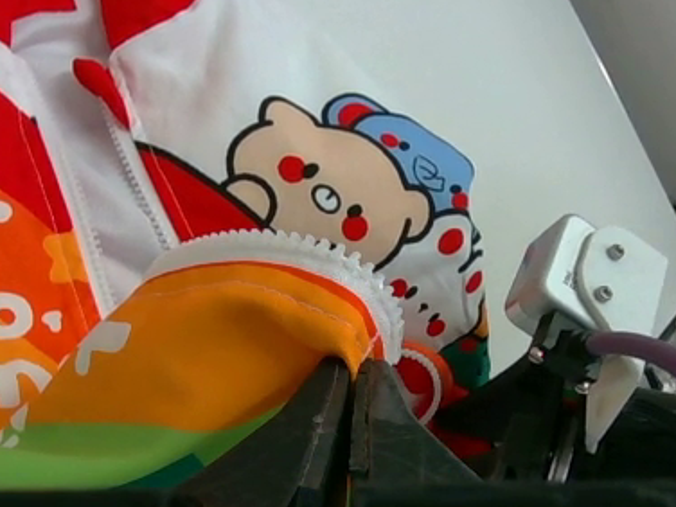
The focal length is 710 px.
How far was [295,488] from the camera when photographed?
79 millimetres

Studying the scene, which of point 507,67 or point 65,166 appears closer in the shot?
point 65,166

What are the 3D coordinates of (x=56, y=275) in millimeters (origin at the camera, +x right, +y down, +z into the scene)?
(-107, 9, 275)

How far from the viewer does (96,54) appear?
332mm

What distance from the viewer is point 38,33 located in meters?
0.320

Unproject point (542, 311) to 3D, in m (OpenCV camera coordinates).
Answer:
(0.067, 0.019, 0.227)

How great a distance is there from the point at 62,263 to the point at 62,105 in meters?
0.075

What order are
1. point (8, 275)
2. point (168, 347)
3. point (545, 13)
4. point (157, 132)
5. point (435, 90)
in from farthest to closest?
point (545, 13) → point (435, 90) → point (157, 132) → point (8, 275) → point (168, 347)

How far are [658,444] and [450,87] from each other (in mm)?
319

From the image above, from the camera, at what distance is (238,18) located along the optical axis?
35.1 cm

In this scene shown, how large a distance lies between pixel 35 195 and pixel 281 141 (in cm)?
10.3

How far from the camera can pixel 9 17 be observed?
0.312 m

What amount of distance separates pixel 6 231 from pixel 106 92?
0.082 metres

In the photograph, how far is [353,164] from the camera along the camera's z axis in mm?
322

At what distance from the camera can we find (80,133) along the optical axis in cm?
30.9

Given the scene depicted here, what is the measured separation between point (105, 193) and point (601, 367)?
0.211 metres

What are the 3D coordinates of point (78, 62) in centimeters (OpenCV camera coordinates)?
(-11.3, -8.3, 31.8)

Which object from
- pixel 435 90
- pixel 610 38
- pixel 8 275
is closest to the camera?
pixel 8 275

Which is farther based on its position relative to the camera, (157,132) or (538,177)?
(538,177)

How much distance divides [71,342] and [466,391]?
198 millimetres

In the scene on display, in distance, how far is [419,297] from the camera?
0.338m

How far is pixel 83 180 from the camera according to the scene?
0.302 meters

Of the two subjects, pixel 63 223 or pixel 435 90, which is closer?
pixel 63 223
